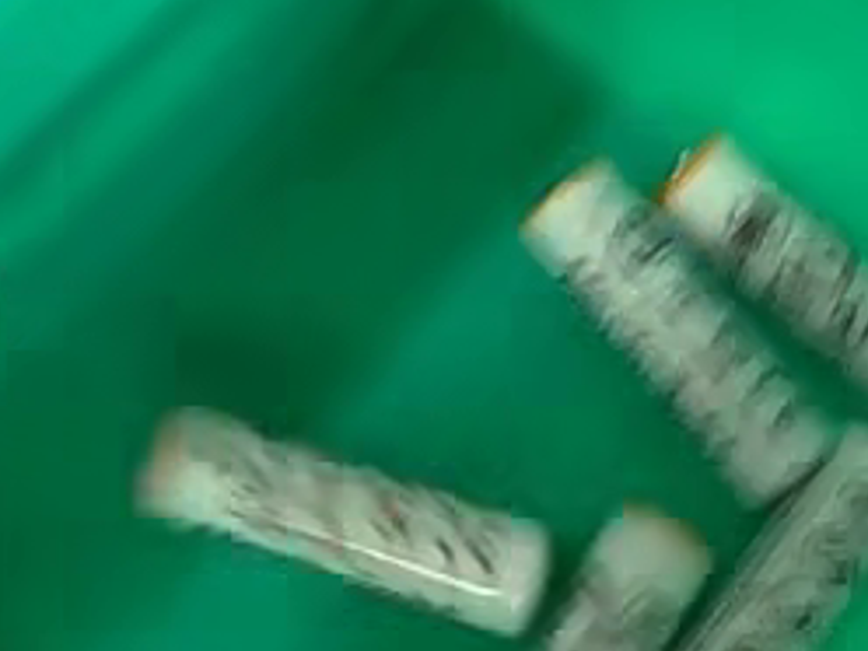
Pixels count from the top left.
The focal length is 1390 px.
Depth reading at the battery at (432, 551)? Answer in cm. Tell me briefly. -> 18 cm, roughly.
Give me the longest visible dimension of the battery at (432, 551). Answer in cm. Tell me briefly. -> Estimated 5 cm.
Does a 2.9 cm opening suffice to grasp the battery at (432, 551) across its width? -> yes
